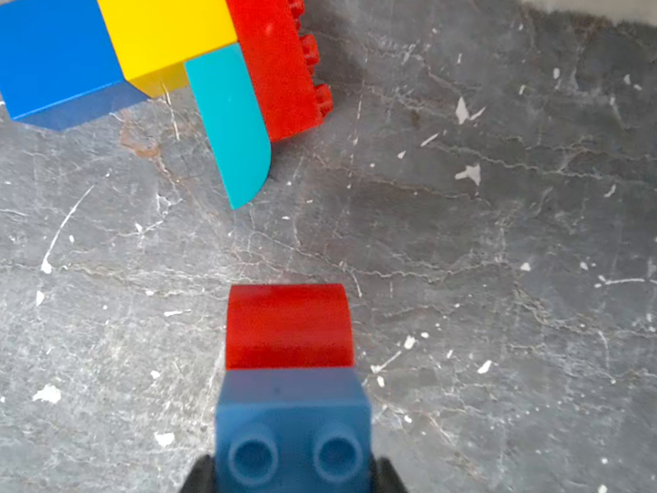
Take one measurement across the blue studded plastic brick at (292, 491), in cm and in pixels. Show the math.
Physical size ≈ 2.9 cm
Edge pixels: (217, 491), (369, 491)
Apparent size = 369 - 217 = 152 px
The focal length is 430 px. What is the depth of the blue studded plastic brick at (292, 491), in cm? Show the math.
Depth = focal length * physical size / apparent size = 430 * 2.9 / 152 = 8.2 cm
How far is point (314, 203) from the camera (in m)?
0.175
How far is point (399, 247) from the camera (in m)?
0.180
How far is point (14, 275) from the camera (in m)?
0.171
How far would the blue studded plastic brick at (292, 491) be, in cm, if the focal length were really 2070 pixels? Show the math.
Depth = focal length * physical size / apparent size = 2070 * 2.9 / 152 = 39.5 cm
